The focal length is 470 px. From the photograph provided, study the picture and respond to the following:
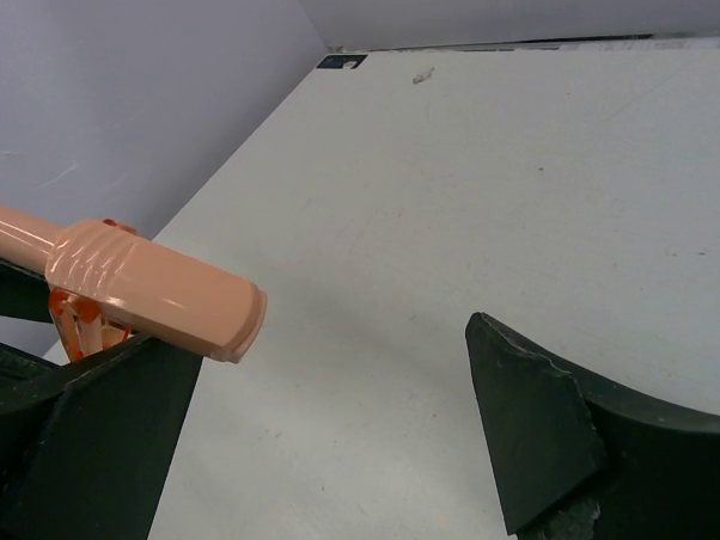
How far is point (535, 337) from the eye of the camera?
1.106 feet

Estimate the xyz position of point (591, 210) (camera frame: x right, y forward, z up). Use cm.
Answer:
(18.6, 37.7, 4.8)

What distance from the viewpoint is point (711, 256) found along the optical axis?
1.025 feet

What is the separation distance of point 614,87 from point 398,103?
256 millimetres

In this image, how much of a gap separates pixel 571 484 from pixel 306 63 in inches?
34.35

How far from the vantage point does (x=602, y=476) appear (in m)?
0.072

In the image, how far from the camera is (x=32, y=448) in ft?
0.232

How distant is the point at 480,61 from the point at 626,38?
0.516ft

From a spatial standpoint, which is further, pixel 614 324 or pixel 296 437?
pixel 296 437

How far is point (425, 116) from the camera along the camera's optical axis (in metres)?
0.563

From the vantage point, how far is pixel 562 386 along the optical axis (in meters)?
0.089

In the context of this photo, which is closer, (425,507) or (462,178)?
(425,507)

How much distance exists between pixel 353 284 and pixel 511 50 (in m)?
0.351

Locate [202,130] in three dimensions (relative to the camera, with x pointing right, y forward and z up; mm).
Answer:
(-258, 763, 228)

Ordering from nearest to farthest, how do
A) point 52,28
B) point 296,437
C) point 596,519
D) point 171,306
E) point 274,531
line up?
1. point 596,519
2. point 171,306
3. point 274,531
4. point 296,437
5. point 52,28

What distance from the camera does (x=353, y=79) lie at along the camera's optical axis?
711mm

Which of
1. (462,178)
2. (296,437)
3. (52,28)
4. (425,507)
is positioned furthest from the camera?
(52,28)

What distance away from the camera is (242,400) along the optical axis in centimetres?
43.4

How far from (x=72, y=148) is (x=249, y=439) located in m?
0.514

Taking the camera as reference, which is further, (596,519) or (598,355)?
(598,355)

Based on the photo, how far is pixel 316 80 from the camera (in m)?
0.776

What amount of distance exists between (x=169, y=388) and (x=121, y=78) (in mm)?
691

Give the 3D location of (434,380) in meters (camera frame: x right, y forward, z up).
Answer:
(0.056, 0.354, -0.084)
